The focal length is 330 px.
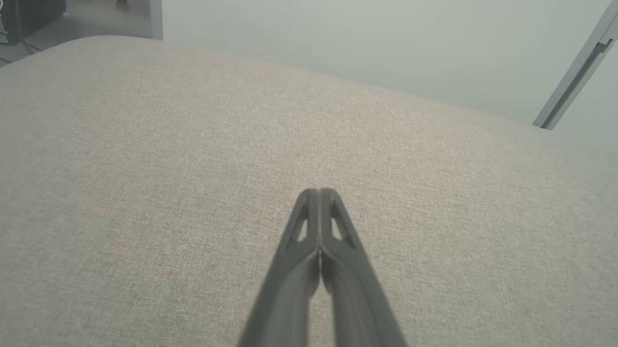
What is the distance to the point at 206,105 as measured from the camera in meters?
0.325

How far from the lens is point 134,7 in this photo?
169.9 cm

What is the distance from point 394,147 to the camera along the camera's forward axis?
1.066 ft

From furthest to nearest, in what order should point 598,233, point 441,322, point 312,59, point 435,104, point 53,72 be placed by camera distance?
point 312,59 > point 435,104 > point 53,72 > point 598,233 > point 441,322

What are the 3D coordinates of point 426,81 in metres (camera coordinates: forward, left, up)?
(0.753, -0.279, 0.218)

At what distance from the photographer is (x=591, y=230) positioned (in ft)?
0.938

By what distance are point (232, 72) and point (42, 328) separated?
316 millimetres

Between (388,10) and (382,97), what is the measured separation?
336 mm

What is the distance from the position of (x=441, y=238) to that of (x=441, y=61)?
1.973ft

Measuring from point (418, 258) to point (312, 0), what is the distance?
61.8cm

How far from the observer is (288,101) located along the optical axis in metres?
0.365

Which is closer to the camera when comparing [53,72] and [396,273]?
[396,273]

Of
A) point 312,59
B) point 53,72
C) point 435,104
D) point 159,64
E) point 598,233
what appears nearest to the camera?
point 598,233

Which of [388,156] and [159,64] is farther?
[159,64]

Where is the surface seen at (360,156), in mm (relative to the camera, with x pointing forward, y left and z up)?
(301, -48, 15)

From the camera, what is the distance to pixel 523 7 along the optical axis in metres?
0.624

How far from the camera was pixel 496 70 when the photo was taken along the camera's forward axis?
71.8 cm

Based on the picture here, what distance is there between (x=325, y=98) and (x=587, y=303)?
308 millimetres

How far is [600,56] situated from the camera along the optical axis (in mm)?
656

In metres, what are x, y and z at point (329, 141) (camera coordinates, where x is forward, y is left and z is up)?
(0.311, -0.019, 0.030)

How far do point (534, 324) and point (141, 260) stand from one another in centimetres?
24.8

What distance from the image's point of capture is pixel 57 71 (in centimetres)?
33.6

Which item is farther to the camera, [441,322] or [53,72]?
[53,72]
